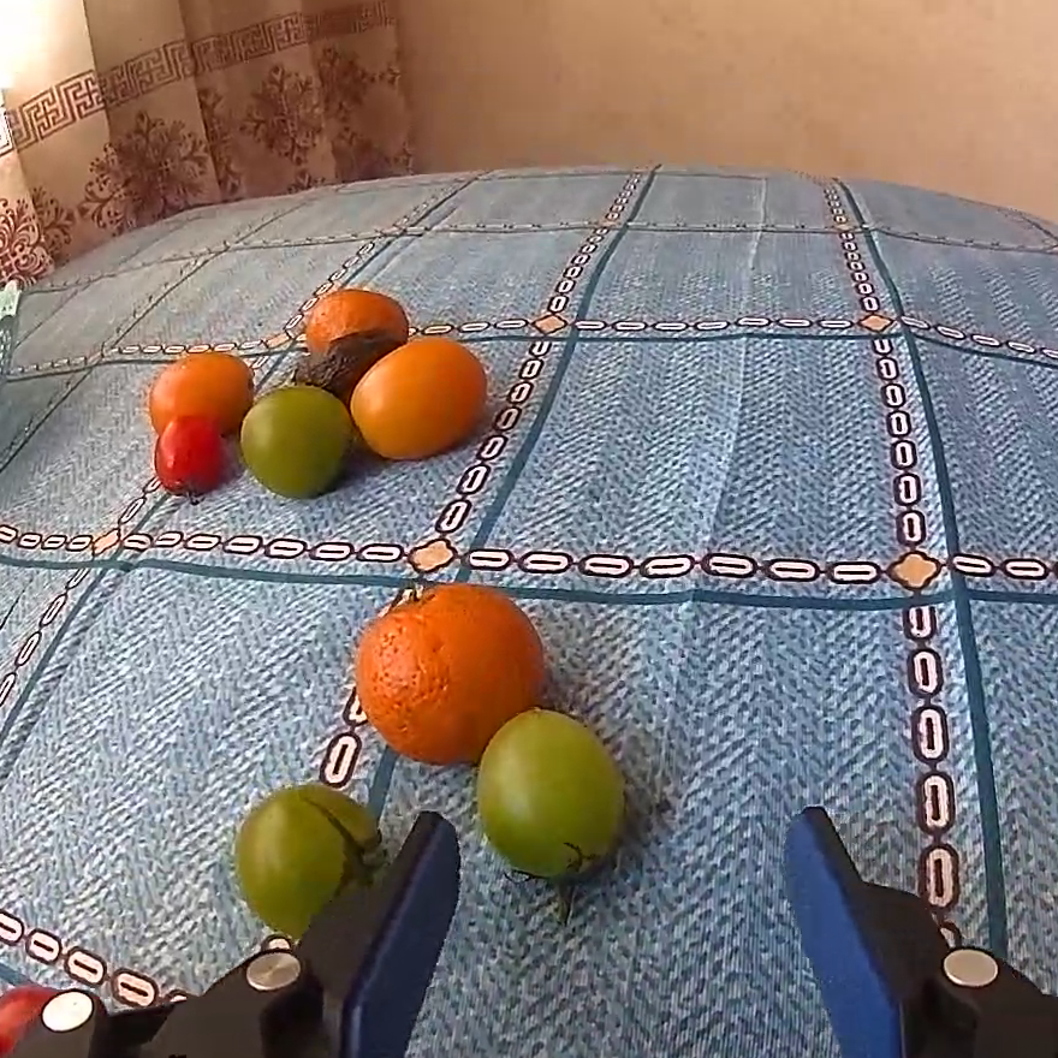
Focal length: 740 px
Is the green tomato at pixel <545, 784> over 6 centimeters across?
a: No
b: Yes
a: No
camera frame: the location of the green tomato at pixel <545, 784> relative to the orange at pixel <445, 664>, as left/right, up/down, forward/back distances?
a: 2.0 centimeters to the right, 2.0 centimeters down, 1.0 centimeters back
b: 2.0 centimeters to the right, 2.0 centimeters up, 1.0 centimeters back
a: 2.0 centimeters to the right, 2.0 centimeters down, 1.0 centimeters back
